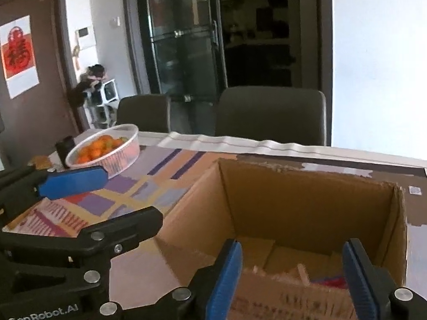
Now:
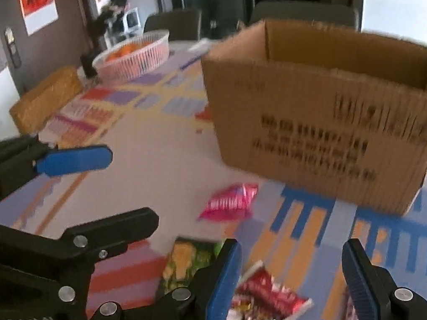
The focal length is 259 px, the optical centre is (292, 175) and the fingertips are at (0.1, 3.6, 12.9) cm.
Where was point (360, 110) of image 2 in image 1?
[306, 303]
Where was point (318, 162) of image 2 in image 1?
out of view
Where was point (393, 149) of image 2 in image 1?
out of view
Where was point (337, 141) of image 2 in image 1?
[290, 315]
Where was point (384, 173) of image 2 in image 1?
out of view
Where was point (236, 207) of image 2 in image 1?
out of view
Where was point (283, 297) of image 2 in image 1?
out of view
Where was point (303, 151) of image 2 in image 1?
[262, 315]
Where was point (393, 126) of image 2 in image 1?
[339, 313]
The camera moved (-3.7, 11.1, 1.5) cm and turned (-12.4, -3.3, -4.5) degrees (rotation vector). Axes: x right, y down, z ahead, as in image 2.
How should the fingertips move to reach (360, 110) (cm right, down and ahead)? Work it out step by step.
Match in image 1: (306, 303)
Lens distortion: too large to triangulate
Depth by eye ≈ 19.3 cm
Right of the camera ≈ 5.4 cm
Down from the camera ≈ -5.0 cm
Offset = (right, down, depth) - fingertips = (5.4, -5.0, 19.3) - (0.1, 3.6, 12.9) = (5.3, -8.6, 6.4) cm
If I closed now, would that point be between the fingertips? no
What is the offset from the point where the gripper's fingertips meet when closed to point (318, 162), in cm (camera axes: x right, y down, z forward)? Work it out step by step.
Match in image 1: out of view, so can't triangulate
Depth by eye ≈ 25.5 cm
Right of the camera = (x - centre x) × depth / focal length = (318 - 292) × 25.5 / 259 = 2.6 cm
Down from the camera = (y - centre y) × depth / focal length = (162 - 175) × 25.5 / 259 = -1.3 cm
Offset = (right, down, depth) - fingertips = (2.6, -1.3, 25.5) - (0.1, 3.6, 12.9) = (2.5, -4.9, 12.6) cm
If I closed now, would that point be between the fingertips? no
